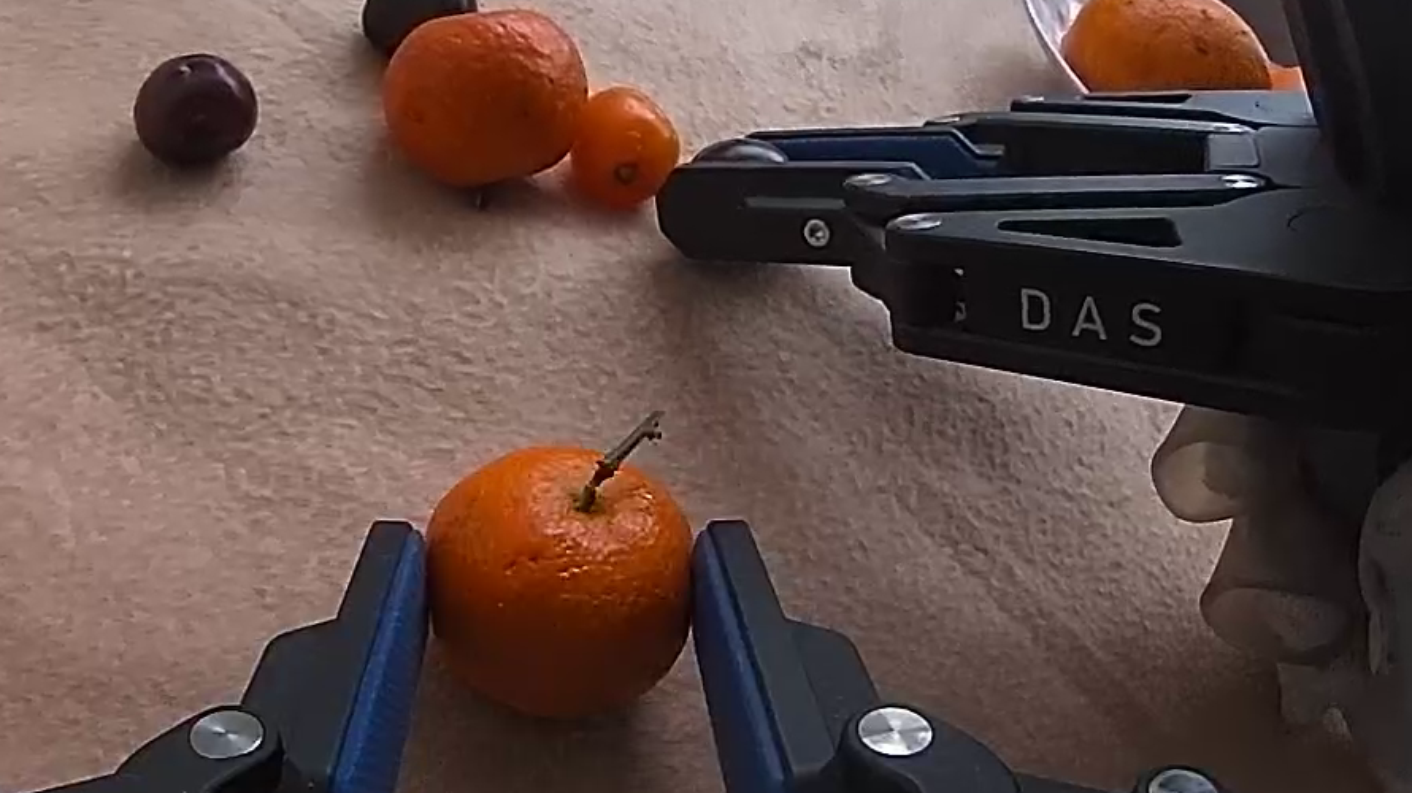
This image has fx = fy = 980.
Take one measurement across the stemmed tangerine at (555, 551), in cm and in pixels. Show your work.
Actual size ~ 3.6 cm
Opposite edges: (529, 448), (598, 717)
Apparent size = sqrt((598 - 529)**2 + (717 - 448)**2) = 278 px
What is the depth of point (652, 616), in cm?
11.3
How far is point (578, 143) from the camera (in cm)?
20.1
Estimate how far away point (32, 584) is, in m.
0.119
